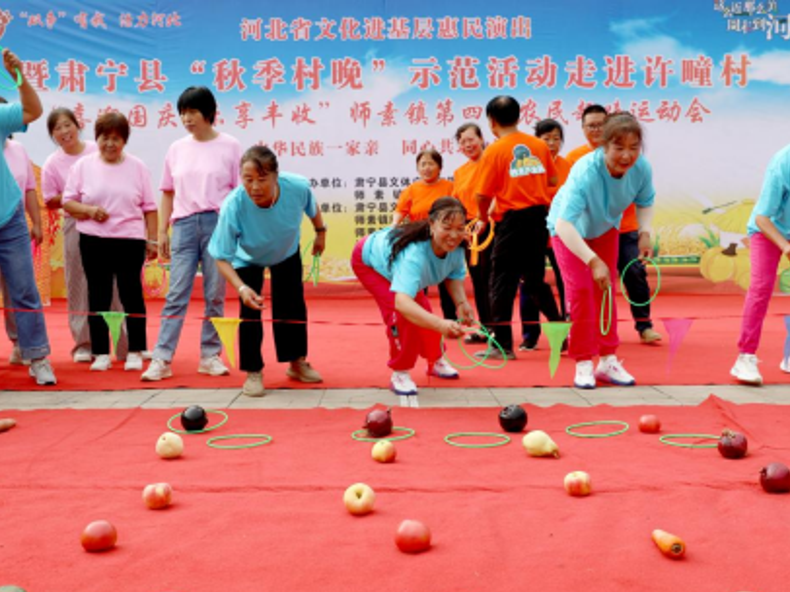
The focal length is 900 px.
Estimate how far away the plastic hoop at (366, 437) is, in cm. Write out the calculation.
Edge pixels: (351, 436), (416, 432)
Real size ≈ 29.5 cm
Size in the image = √((416 - 351)² + (436 - 432)²) = 65 px
Depth = focal length × real size / size in the image = 900 × 29.5 / 65 = 408.5 cm
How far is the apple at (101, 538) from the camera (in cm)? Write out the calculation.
Edge pixels: (79, 537), (117, 537)
Real size ≈ 11.1 cm
Size in the image = 117 - 79 = 38 px
Depth = focal length × real size / size in the image = 900 × 11.1 / 38 = 262.9 cm
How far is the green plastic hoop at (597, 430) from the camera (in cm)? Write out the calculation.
Edge pixels: (565, 431), (629, 427)
Real size ≈ 28.8 cm
Size in the image = √((629 - 565)² + (431 - 427)²) = 64 px
Depth = focal length × real size / size in the image = 900 × 28.8 / 64 = 405.0 cm
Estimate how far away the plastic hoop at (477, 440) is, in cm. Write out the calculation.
Edge pixels: (443, 439), (510, 439)
Real size ≈ 30.1 cm
Size in the image = 510 - 443 = 67 px
Depth = focal length × real size / size in the image = 900 × 30.1 / 67 = 404.3 cm
